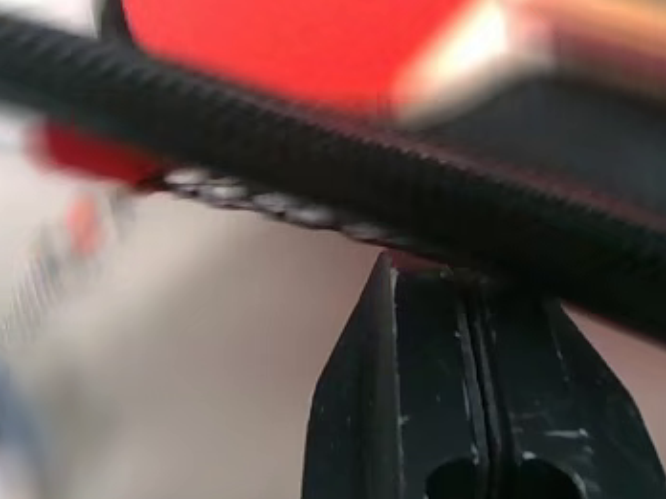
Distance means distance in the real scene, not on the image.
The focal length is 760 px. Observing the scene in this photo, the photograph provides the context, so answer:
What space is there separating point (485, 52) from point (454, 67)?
1.1cm

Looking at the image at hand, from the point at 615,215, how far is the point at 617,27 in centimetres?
16.5

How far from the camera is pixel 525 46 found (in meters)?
0.219

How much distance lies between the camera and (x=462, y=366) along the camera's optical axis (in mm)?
67

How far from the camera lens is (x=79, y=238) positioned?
8.73 inches

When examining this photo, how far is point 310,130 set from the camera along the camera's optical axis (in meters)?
0.072

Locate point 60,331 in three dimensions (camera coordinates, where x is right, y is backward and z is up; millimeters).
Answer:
(-72, -205, -21)

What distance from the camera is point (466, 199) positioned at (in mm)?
71

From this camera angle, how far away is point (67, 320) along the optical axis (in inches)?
8.13

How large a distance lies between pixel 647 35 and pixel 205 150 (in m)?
0.177

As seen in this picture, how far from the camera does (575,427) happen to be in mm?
63

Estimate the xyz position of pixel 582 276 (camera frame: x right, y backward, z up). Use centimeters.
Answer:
(2.4, -7.1, -0.3)

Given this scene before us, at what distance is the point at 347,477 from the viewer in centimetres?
6.3

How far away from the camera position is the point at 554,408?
65 millimetres

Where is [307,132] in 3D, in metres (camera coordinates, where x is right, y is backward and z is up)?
(-0.002, -0.072, 0.011)
